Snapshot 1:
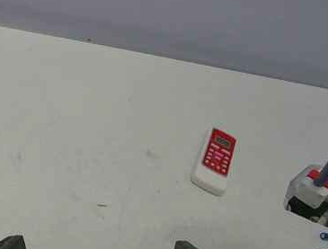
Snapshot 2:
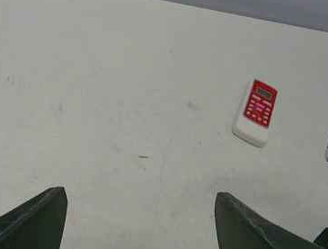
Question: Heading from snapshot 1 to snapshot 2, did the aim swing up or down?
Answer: Down

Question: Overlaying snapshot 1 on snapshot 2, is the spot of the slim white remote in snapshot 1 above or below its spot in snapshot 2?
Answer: Below

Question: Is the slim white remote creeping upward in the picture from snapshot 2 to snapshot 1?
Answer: No

